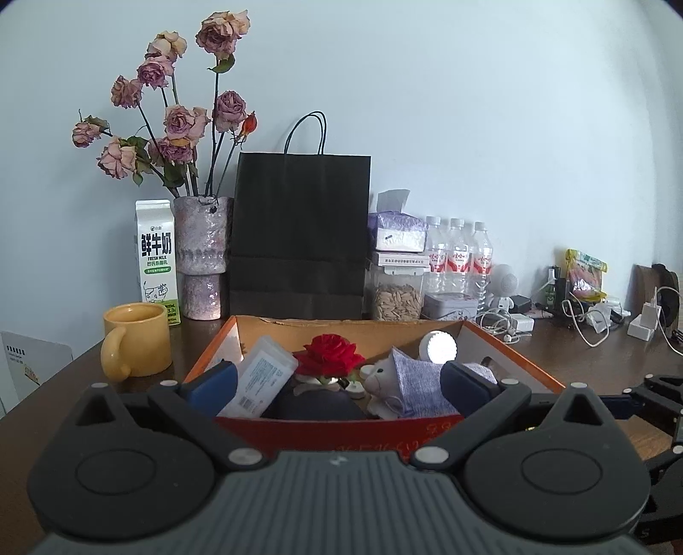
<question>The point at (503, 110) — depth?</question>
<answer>around 67 centimetres</answer>
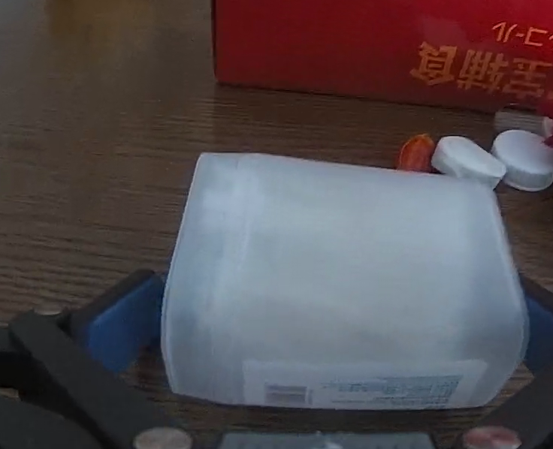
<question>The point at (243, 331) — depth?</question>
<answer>around 12 centimetres</answer>
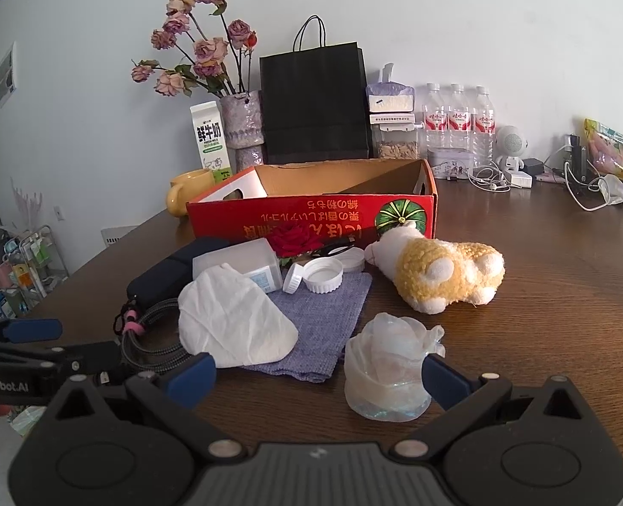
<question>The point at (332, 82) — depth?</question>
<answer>around 66 centimetres</answer>
